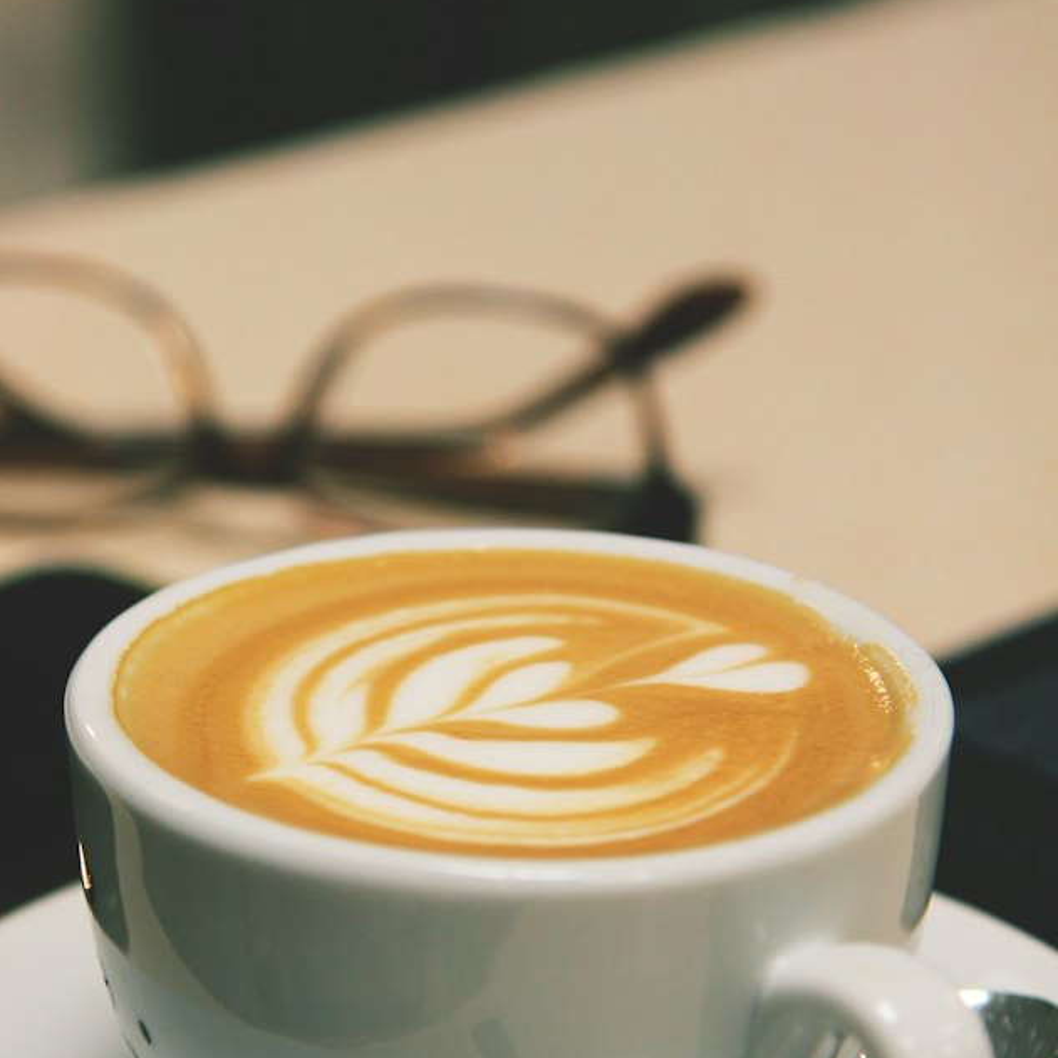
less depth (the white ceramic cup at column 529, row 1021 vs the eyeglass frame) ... the white ceramic cup
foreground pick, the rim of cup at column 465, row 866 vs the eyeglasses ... the rim of cup
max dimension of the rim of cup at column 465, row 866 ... 8.7 centimetres
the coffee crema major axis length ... 8.4 centimetres
